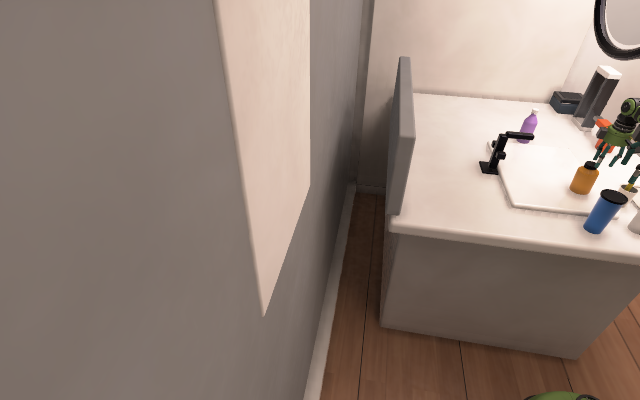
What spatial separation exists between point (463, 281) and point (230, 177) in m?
1.48

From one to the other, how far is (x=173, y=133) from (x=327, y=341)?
1.72 m

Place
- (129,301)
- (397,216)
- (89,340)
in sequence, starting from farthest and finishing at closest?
1. (397,216)
2. (129,301)
3. (89,340)

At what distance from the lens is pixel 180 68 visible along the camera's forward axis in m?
0.31

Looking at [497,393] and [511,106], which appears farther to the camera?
[511,106]

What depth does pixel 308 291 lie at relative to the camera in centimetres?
132.2

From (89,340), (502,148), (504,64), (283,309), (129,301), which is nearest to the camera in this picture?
(89,340)

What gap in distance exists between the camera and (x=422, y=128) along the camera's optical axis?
1956mm

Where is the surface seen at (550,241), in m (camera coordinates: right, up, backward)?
(0.838, -0.151, -1.271)

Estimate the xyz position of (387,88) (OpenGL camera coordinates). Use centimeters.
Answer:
(46.3, 76.6, -239.9)

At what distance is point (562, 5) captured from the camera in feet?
6.38

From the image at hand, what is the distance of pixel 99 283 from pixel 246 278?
0.33 metres

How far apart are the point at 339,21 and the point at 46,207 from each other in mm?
1256

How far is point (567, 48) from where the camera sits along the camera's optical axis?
6.772 feet

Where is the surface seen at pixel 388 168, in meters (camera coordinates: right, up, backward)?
(0.297, 0.136, -1.512)

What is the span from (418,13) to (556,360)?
208.8 centimetres

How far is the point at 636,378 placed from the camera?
5.836 feet

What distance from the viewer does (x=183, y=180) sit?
335 mm

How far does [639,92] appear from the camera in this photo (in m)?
2.18

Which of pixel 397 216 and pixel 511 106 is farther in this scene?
pixel 511 106

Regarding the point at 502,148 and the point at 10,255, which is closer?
the point at 10,255

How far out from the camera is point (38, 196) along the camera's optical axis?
189mm

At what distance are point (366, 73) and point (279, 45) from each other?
1981mm
